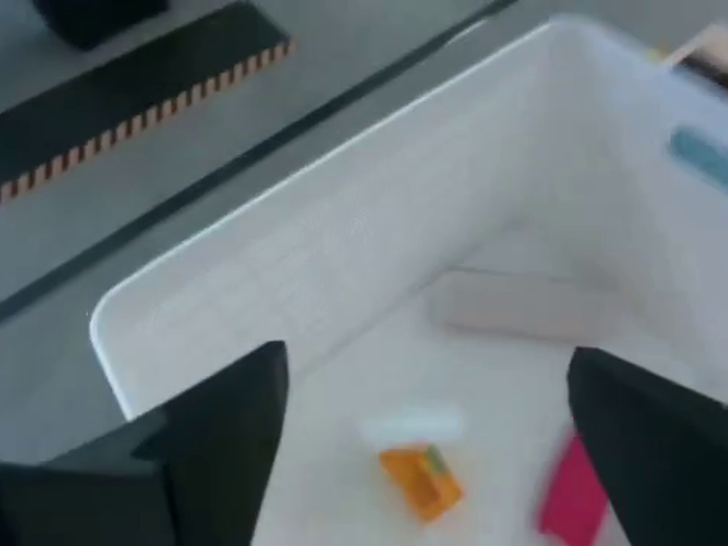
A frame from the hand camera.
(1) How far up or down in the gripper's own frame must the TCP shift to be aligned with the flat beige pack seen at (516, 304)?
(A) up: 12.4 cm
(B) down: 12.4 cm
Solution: (B) down: 12.4 cm
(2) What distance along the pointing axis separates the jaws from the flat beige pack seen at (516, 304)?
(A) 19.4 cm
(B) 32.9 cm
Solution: (B) 32.9 cm
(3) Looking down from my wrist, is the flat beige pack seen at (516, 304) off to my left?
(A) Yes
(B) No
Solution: (B) No
